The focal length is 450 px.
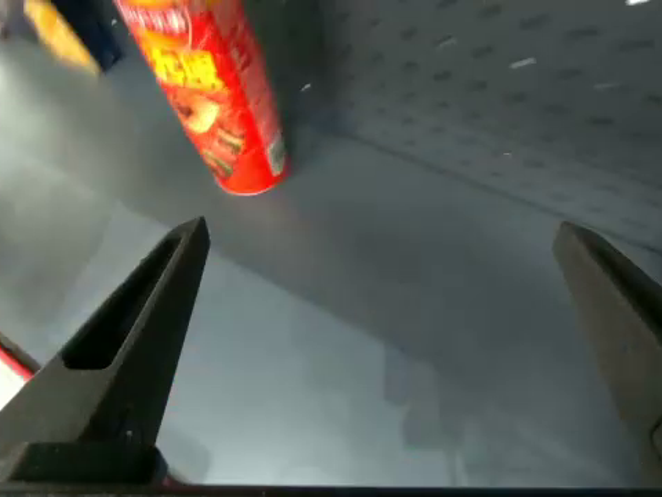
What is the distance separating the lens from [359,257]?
35.9 cm

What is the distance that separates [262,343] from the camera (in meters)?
0.335

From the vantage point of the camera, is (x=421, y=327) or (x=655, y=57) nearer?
(x=655, y=57)

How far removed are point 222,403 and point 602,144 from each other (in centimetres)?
29.9

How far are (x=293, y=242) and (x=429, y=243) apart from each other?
4.37 inches

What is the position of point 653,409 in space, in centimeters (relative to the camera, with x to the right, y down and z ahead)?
(6.1, 3.1, 8.2)

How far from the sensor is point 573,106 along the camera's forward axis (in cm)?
25.8

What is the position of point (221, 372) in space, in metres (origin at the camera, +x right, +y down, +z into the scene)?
(-0.078, 0.089, 0.327)

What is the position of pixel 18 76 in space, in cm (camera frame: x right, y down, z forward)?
(-35.7, -19.7, 53.1)

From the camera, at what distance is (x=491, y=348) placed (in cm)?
30.8

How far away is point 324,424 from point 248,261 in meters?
0.143

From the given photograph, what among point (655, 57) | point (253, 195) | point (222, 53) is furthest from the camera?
point (253, 195)

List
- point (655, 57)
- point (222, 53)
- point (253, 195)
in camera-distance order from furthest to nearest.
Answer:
point (253, 195) → point (222, 53) → point (655, 57)

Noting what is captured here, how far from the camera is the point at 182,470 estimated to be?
296 mm

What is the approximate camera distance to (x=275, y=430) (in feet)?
0.990

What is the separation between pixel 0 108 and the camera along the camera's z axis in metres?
0.504

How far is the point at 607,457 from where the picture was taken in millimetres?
264

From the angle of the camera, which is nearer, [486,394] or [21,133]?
[486,394]

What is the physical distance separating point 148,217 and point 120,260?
43 mm

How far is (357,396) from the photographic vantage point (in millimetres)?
306

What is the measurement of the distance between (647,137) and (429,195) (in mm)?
161

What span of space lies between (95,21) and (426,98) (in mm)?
368

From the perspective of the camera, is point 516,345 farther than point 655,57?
Yes
